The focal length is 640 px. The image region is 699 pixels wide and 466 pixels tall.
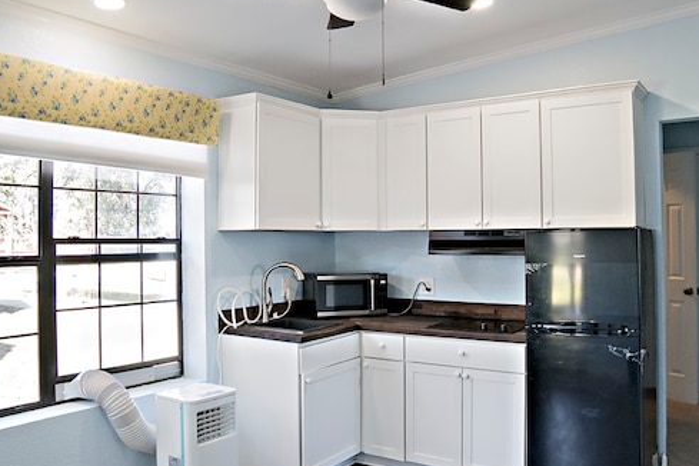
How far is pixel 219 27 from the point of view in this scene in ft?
11.3

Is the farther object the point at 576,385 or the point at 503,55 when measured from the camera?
the point at 503,55

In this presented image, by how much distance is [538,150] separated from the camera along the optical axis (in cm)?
355

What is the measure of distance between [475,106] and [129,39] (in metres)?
2.01

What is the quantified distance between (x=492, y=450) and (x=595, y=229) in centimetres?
134

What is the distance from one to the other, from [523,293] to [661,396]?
37.4 inches

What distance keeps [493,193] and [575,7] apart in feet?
3.58

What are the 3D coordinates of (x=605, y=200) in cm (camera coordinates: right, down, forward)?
(135, -17, 334)

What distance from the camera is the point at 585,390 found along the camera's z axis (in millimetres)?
3238

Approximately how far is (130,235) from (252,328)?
0.89 meters

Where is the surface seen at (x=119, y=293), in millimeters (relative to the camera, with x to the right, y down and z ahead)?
(-1296, 341, 3601)

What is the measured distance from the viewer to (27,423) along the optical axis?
9.80 ft

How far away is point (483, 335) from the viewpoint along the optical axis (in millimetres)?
3568

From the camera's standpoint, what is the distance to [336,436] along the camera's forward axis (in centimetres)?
379

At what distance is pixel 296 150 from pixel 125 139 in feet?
3.45

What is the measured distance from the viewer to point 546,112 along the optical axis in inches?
138

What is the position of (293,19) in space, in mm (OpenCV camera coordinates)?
(-296, -1135, 3361)

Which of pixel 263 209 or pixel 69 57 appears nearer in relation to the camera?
pixel 69 57

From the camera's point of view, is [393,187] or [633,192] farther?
[393,187]

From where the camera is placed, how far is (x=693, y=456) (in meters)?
3.93

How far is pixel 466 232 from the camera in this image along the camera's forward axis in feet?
13.0
